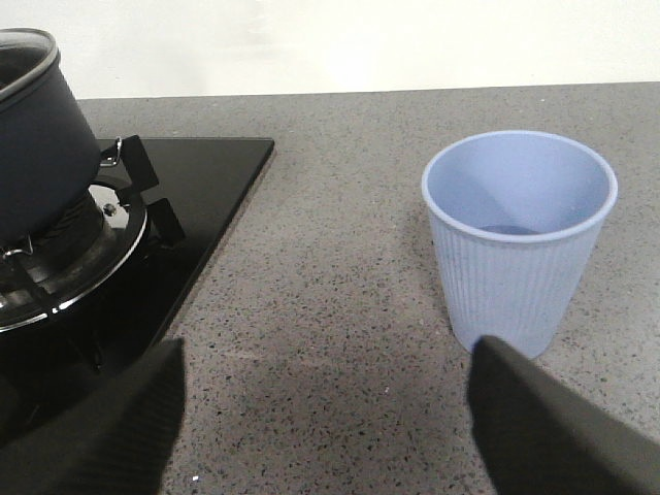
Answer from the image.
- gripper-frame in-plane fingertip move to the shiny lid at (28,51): 20 centimetres to the left, 7 centimetres up
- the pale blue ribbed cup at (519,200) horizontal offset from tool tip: 10 centimetres to the right
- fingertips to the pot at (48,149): 18 centimetres to the left, 1 centimetre up, 22 centimetres forward
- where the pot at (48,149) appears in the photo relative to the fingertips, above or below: above
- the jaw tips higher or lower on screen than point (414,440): higher
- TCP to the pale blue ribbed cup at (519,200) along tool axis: 16 centimetres
